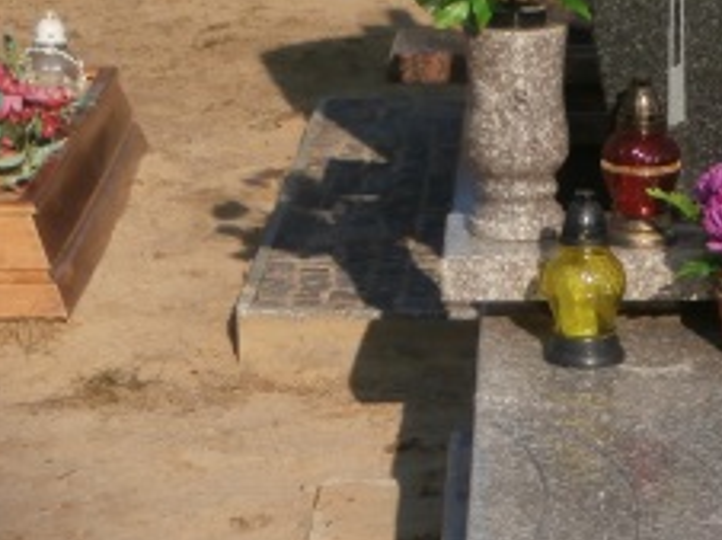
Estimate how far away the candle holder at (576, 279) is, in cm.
488.5
